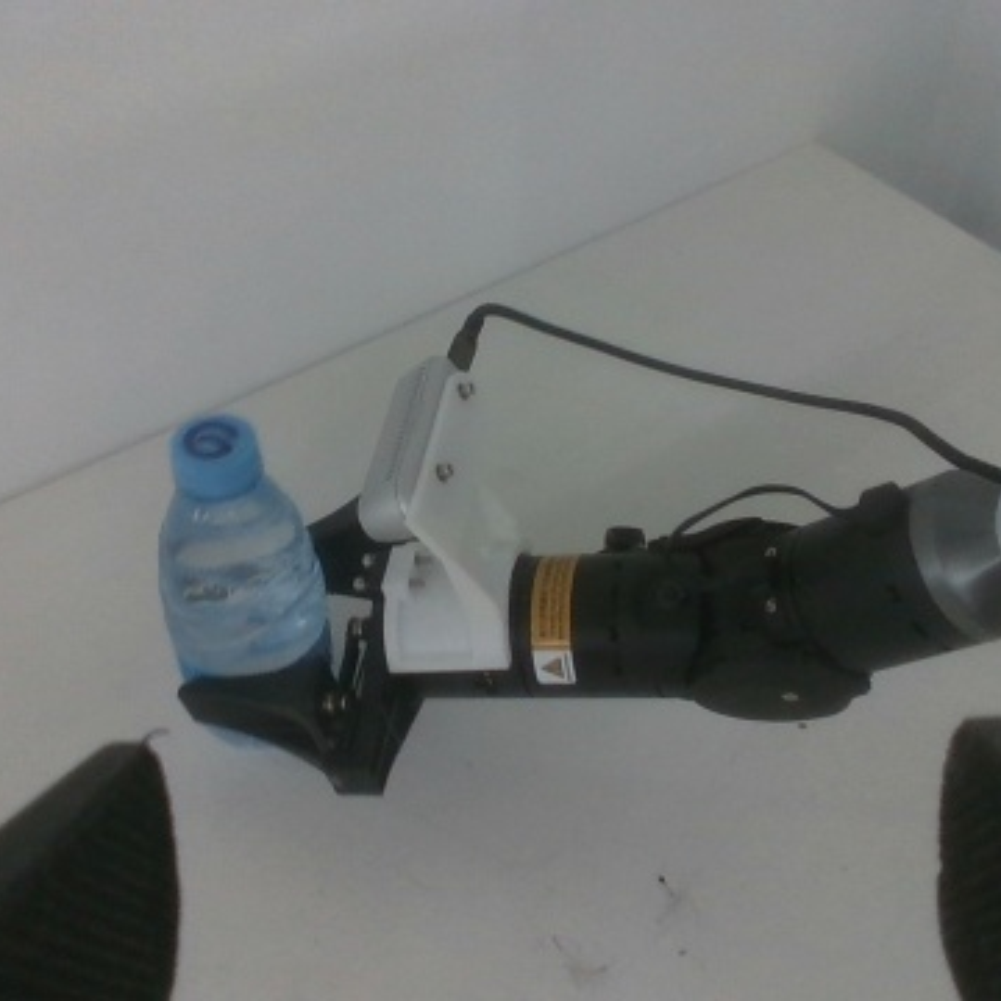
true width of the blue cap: 0.029 metres
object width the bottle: 0.053 metres
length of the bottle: 0.100 metres
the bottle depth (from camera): 0.461 metres
